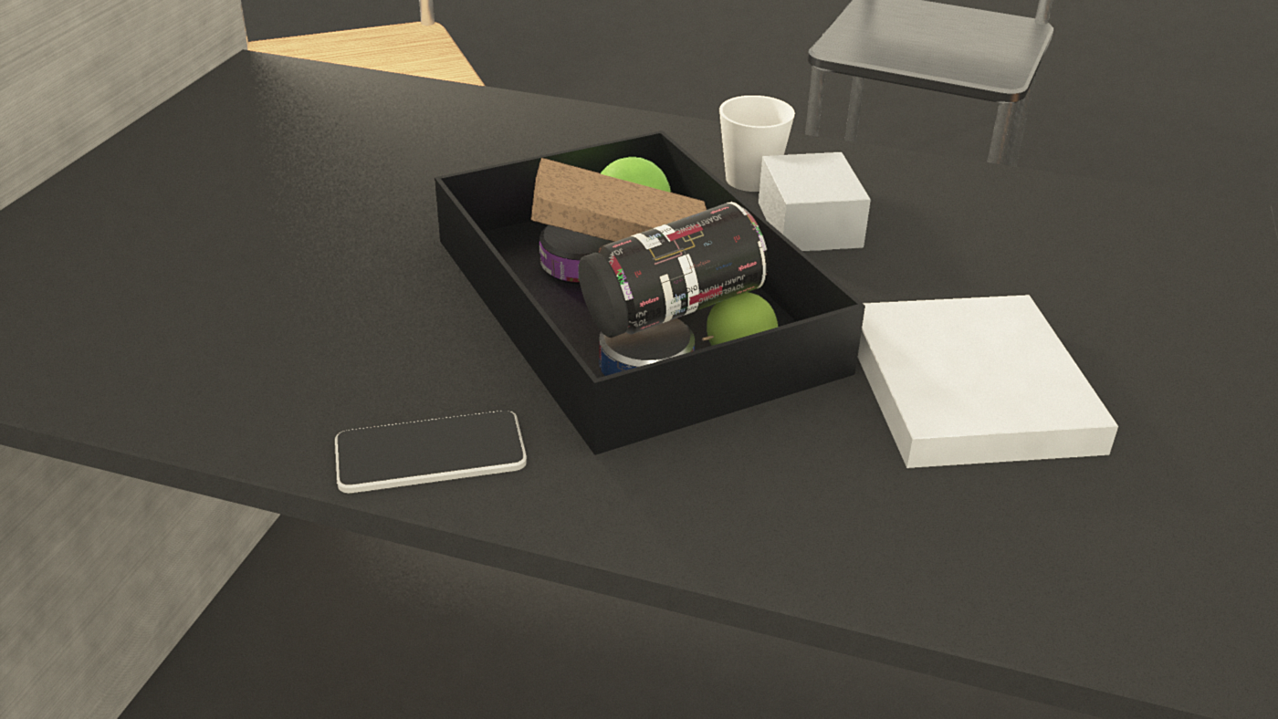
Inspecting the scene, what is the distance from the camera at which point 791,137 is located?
1510mm

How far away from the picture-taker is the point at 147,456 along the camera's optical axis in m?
1.01

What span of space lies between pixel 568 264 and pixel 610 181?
9.2 cm

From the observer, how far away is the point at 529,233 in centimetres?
130.6

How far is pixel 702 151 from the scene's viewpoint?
1.47 m

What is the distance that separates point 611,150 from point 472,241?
0.22 meters

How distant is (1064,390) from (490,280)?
0.52 meters

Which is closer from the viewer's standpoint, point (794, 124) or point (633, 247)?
point (633, 247)

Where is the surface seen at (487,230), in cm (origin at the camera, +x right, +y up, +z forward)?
(-16.1, 13.7, 130.8)

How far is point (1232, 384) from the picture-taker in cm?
111.9

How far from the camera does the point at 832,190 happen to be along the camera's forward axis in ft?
4.20

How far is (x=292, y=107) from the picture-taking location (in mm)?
1551

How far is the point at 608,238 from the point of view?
3.700ft

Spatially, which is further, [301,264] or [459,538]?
[301,264]

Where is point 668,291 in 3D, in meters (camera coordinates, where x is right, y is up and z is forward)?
(0.025, 0.057, 1.034)

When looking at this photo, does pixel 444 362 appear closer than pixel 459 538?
No

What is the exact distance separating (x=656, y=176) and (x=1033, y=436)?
0.47 meters

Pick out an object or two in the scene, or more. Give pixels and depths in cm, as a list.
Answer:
- jar (673,270): 103.3 cm
- cup (752,140): 134.8 cm
